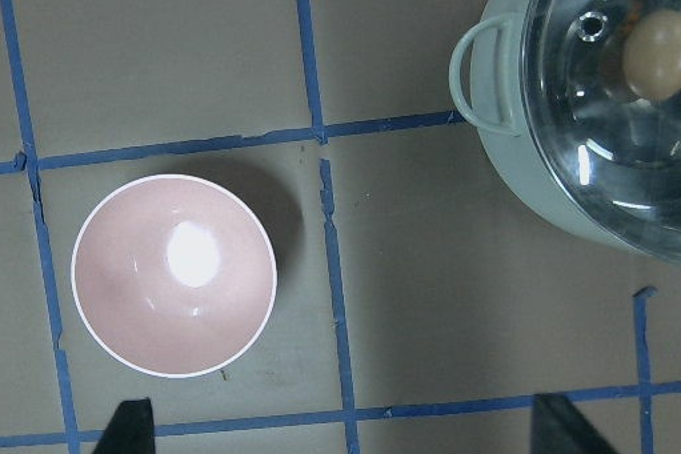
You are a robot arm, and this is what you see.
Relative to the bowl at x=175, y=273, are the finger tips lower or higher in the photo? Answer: In the photo, the finger tips appear lower than the bowl at x=175, y=273.
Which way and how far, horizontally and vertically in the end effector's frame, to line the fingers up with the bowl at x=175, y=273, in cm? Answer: The gripper should go 10.7 cm to the left and 4.6 cm down.
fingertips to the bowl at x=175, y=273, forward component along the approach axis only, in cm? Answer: Around 34.4 cm forward.
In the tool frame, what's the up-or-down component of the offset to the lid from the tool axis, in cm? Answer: Move 14.9 cm up.
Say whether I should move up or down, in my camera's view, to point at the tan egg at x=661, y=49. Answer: Should be up.
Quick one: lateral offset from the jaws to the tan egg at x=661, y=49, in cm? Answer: It's 22.6 cm to the right.
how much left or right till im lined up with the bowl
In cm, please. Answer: Close to 10.7 cm to the left.
